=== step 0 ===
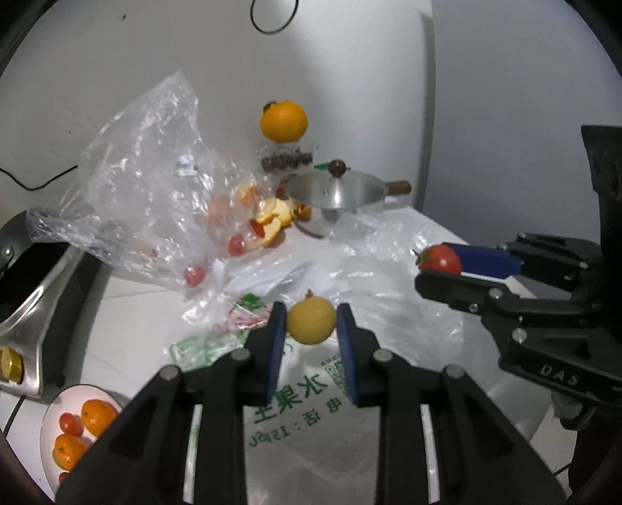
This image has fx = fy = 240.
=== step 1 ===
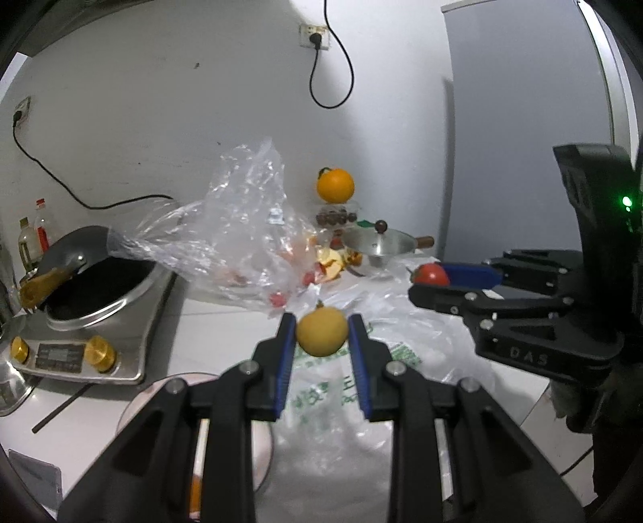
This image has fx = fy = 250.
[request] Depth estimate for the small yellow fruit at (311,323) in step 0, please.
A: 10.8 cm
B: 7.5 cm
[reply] A
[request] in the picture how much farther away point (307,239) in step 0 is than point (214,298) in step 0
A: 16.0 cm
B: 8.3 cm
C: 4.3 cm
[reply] A
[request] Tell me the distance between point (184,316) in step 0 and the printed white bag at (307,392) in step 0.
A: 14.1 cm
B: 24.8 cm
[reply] A
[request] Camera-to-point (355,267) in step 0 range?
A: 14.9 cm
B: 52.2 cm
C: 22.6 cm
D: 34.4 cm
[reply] C
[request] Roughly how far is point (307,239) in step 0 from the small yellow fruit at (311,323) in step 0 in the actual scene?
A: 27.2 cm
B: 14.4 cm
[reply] A
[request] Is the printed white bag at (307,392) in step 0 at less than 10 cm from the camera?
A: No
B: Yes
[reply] A
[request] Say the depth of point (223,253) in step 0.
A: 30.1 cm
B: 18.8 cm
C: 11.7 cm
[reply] A
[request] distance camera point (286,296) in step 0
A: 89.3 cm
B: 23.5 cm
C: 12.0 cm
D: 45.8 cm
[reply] B
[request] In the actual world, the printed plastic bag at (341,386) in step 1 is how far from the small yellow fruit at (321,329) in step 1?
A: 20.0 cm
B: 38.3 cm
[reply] A
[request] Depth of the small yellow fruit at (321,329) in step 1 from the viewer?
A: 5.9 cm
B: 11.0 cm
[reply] B
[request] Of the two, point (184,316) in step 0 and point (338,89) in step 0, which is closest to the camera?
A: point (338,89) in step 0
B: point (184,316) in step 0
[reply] B
